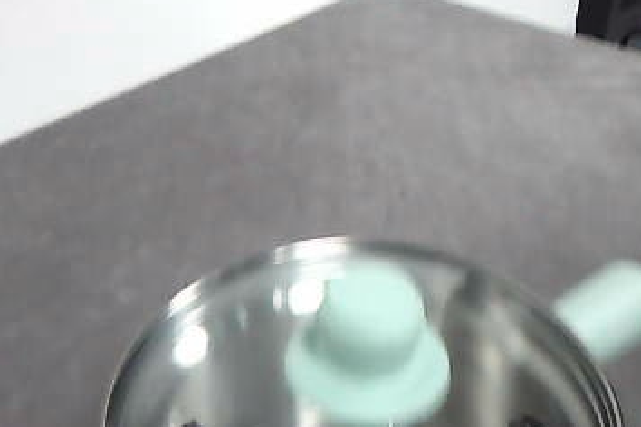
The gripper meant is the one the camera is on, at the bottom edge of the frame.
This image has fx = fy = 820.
Query: How much more forward travel do the fingers need to be level with the knob seen at <368, 344> (centimetres)? Roughly is fine. Use a full sentence.
Result: Looking down the gripper's axis, the fingertips are behind the knob seen at <368, 344> by 10 cm.
